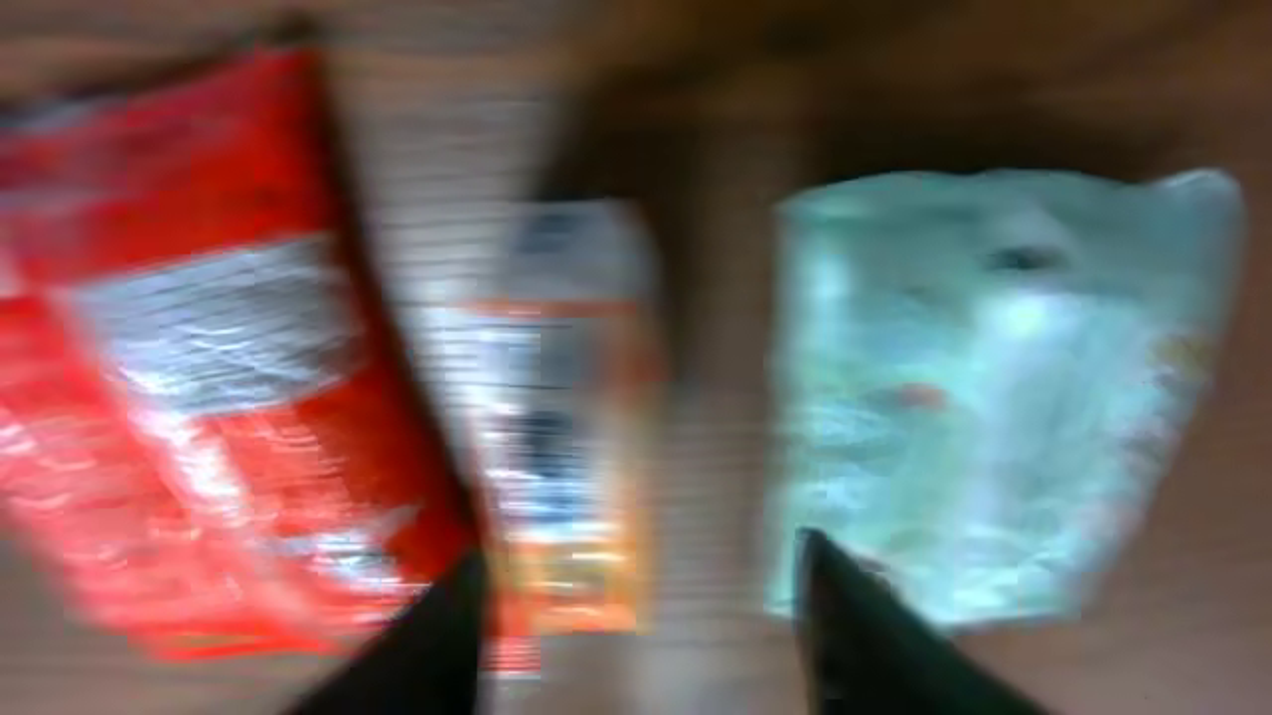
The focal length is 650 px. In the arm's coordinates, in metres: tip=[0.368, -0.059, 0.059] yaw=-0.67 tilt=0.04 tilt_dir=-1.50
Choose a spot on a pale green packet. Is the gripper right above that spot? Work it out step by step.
Pale green packet: at (1004, 296)
Going straight down, the gripper lands at: (626, 502)
Offset right in the image ~ 0.072 m
Offset up in the image ~ 0.029 m
Image right, in the arm's axes = (cos(yaw), sin(yaw)) = (cos(-0.67), sin(-0.67)) = (0.784, -0.621)
Image up, in the arm's axes = (-sin(yaw), cos(yaw)) = (0.621, 0.784)
Move = offset right * image right + offset up * image up = 0.072 * (0.784, -0.621) + 0.029 * (0.621, 0.784) = (0.074, -0.022) m
Target = tip + move = (0.368, -0.059) + (0.074, -0.022) = (0.442, -0.081) m
Length of the move = sqrt(0.074**2 + (-0.022)**2) = 0.077 m
Lined up (within 0.02 m)? 0.077 >= 0.02, so no
